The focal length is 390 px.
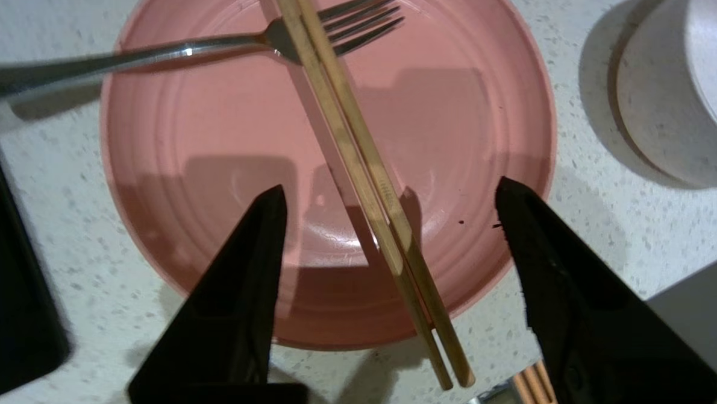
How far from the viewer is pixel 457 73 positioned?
19.5 cm

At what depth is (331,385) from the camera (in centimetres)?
17.4

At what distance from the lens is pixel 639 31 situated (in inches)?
7.54

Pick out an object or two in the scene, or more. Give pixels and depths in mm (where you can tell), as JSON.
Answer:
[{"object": "plate", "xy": [459, 140], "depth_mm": 191}, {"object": "bench", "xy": [585, 231]}]

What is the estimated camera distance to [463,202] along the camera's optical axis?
7.41 inches

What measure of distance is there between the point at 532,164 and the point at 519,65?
48 mm

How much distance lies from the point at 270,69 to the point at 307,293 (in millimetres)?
108

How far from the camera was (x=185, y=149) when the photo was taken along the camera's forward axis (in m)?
0.181

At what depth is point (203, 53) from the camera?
18.6 cm

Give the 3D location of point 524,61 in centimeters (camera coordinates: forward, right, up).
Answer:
(18.3, 7.7, 6.5)

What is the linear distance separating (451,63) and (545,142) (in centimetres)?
6.0

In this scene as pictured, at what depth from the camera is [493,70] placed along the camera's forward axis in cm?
19.0

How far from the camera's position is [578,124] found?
0.206m

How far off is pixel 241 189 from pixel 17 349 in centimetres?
11.4

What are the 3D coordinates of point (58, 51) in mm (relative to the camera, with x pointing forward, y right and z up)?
(191, -145, 73)
